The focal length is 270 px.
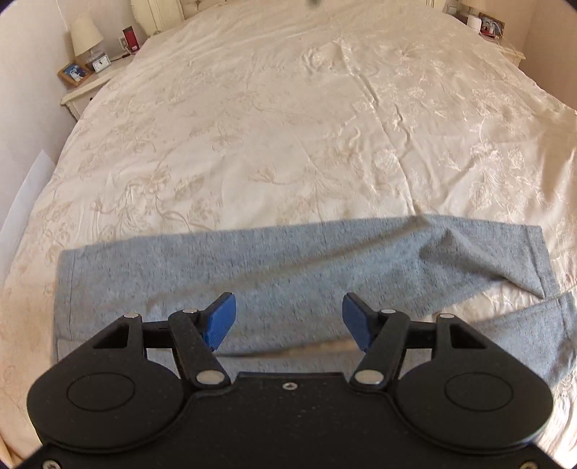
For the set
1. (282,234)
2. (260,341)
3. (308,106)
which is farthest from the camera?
(308,106)

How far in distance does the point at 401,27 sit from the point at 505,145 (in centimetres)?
73.6

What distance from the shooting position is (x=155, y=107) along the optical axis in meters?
0.60

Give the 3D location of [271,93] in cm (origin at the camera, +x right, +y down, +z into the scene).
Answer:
(-4.7, -33.0, 56.8)

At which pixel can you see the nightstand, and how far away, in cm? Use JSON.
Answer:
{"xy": [90, 83], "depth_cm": 102.5}

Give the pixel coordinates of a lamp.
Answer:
(87, 38)

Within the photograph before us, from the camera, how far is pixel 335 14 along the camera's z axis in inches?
33.87

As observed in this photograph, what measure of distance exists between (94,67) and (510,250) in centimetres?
199.8

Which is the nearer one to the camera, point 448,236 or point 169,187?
point 448,236

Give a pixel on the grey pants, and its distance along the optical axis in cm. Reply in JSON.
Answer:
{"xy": [252, 267], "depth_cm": 34.3}

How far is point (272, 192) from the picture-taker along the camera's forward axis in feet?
1.35

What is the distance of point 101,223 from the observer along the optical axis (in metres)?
0.41

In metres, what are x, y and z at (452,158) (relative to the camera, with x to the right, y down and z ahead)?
(0.307, -0.145, 0.433)

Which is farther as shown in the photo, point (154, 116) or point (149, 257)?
point (154, 116)

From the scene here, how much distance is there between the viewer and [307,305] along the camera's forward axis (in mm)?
322

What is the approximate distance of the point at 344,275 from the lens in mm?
331

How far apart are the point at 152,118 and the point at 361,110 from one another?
1.643 feet

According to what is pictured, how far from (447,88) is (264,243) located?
64.5cm

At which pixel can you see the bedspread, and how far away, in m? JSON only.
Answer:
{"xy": [289, 126], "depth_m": 0.492}

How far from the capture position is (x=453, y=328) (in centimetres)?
8.3

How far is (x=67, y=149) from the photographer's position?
0.58 metres
